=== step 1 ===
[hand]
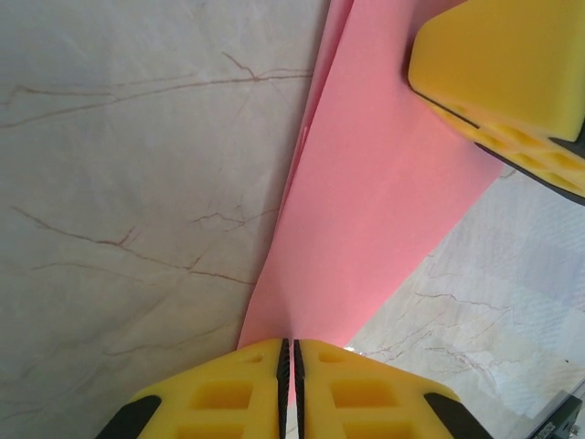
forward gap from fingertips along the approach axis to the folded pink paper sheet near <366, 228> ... 0.8 inches
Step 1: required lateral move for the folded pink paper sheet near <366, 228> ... Right
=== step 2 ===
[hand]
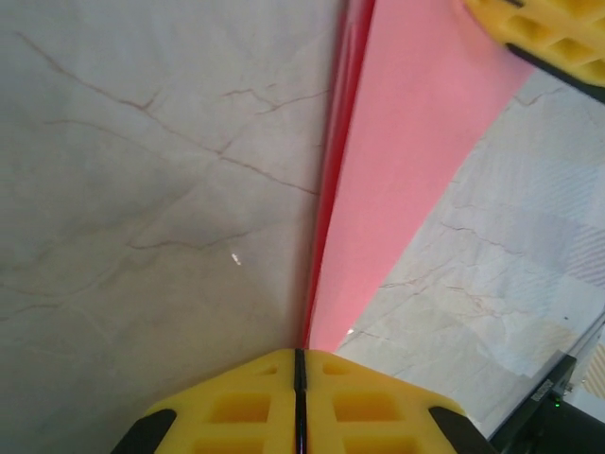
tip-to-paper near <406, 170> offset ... 1.2 inches right, 1.6 inches up and 1.3 inches forward
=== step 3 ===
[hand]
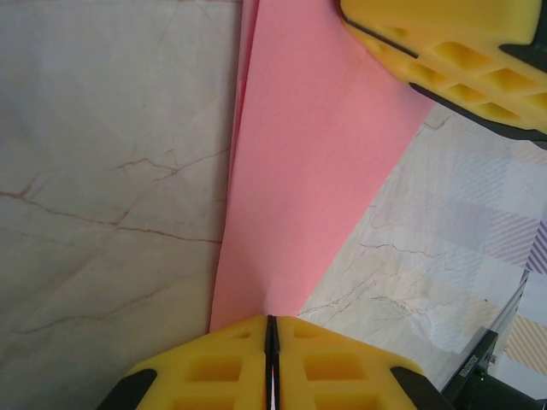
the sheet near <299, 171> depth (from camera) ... 3.4 inches
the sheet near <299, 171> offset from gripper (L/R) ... 0.3 inches right
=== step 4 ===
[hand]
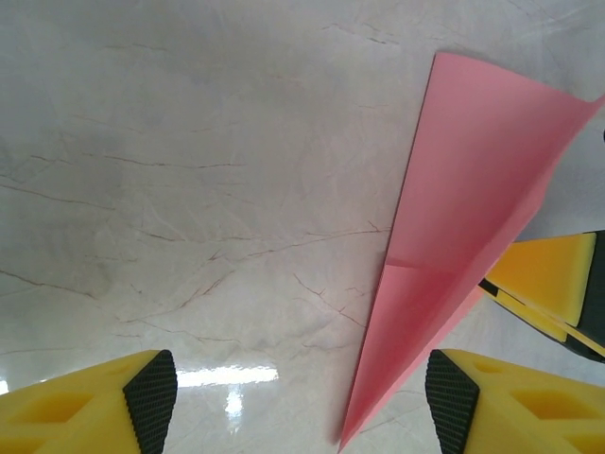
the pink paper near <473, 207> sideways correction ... 3.7 inches right
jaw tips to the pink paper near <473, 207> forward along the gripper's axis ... 4.5 inches
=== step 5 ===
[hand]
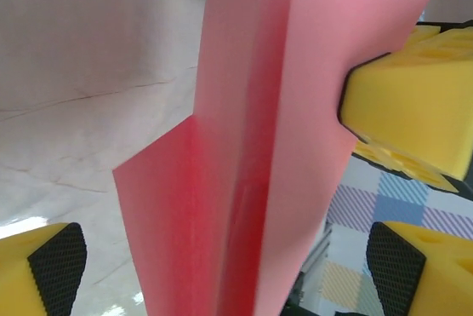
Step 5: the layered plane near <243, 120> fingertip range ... 1.4 inches
